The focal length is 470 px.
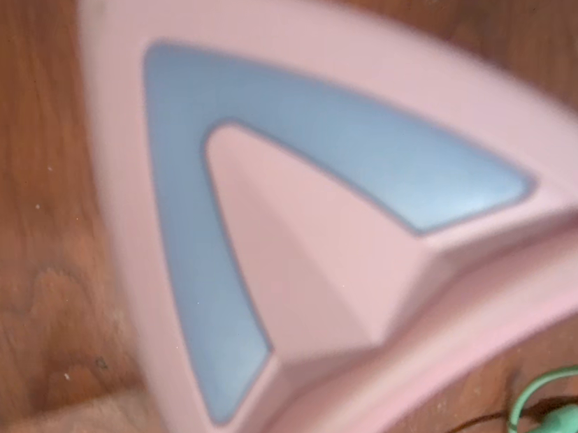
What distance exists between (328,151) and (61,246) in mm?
98

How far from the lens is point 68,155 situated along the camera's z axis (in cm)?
12.0

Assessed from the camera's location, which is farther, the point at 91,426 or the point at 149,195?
the point at 91,426

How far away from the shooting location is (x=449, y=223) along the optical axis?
58mm

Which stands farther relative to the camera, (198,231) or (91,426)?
(91,426)

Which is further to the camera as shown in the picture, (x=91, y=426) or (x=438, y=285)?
(x=91, y=426)

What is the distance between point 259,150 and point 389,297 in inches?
0.84

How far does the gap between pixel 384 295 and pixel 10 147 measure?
103 millimetres

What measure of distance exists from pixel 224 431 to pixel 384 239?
0.097ft

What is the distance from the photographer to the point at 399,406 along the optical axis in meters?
0.06

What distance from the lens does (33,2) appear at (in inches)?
4.23

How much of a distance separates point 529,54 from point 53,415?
18.7 centimetres

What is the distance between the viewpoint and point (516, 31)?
174mm

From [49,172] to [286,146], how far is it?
0.09m

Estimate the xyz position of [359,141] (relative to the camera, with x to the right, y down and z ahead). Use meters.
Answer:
(0.007, -0.007, 0.058)

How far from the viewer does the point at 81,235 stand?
0.13 meters

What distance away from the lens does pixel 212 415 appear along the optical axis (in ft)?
0.19

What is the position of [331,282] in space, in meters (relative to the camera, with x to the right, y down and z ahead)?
(0.004, 0.007, 0.058)

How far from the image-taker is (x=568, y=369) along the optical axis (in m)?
0.25

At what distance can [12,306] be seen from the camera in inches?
4.85

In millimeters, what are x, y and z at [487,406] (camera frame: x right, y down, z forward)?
(87, 82, 236)
